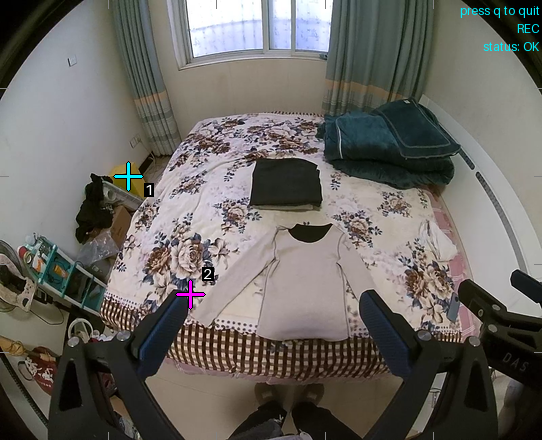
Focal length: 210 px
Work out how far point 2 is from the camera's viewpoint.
75.3 centimeters
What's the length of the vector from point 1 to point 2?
140.4 centimeters
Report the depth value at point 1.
148.9 centimeters
